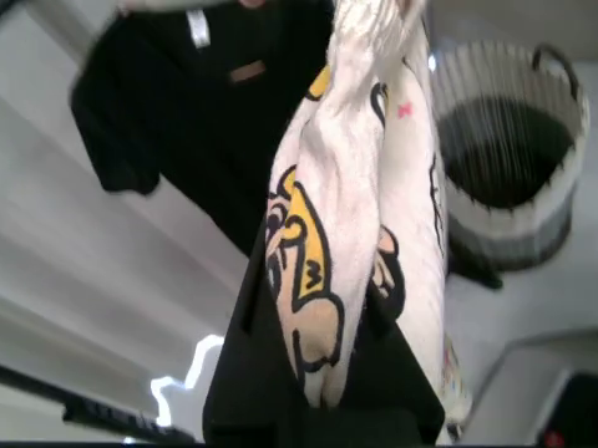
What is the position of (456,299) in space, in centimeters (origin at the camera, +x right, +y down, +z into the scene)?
(43.0, 20.8, 115.5)

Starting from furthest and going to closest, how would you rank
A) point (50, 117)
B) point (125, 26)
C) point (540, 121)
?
point (540, 121), point (50, 117), point (125, 26)

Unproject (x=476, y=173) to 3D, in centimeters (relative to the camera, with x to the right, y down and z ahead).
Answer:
(52.3, -15.1, 125.3)

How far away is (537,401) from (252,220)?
601 millimetres

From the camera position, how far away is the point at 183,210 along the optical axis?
3.026 feet

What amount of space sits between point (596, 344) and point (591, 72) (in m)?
1.009

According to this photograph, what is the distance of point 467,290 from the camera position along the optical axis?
115.7cm

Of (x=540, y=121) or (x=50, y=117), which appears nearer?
(x=50, y=117)

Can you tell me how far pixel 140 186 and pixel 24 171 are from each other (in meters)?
0.222

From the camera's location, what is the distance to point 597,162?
3.963 feet

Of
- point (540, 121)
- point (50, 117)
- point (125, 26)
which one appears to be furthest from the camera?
point (540, 121)

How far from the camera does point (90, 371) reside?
3.100 feet

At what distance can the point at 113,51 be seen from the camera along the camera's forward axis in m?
0.495

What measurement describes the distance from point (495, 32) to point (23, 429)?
184.5cm

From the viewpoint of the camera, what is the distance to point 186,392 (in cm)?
120.3

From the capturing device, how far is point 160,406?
1174 mm

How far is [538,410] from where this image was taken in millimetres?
742

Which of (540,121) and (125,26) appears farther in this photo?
(540,121)

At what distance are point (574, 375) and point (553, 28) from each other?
116.3cm

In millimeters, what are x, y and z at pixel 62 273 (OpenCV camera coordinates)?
(-486, 101, 786)

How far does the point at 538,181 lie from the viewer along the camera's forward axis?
44.00 inches

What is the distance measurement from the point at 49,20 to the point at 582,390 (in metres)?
1.101

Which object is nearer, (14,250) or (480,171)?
(14,250)
